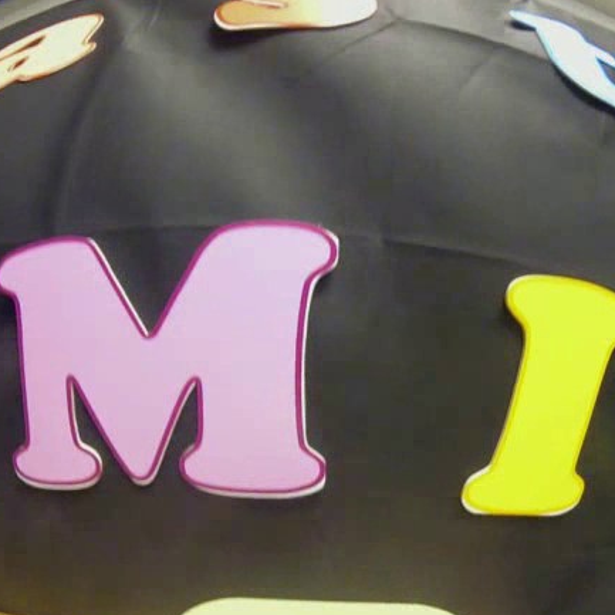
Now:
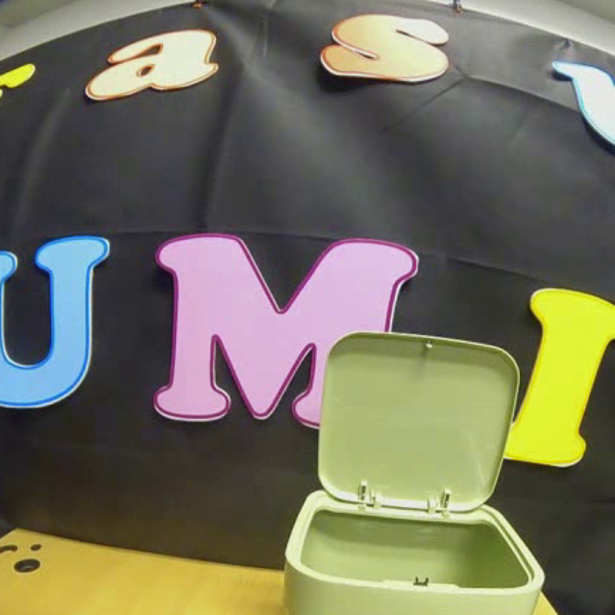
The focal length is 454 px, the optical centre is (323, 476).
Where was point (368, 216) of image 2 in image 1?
[267, 191]
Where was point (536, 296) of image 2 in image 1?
[514, 287]
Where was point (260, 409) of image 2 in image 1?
[139, 471]
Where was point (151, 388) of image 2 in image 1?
[11, 448]
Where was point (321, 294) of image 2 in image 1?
[203, 305]
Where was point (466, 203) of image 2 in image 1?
[406, 163]
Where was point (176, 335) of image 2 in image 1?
[26, 379]
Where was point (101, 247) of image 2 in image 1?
out of view
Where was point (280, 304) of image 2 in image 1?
[148, 325]
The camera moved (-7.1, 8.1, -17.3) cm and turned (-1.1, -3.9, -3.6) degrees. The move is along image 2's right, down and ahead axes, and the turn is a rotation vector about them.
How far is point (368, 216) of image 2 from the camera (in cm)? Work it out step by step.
In image 1: (267, 191)
Lens distortion: too large to triangulate
Depth by eye: about 51.3 cm
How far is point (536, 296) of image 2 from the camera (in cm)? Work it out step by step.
In image 1: (514, 287)
Lens distortion: too large to triangulate
Depth by eye: about 53.7 cm
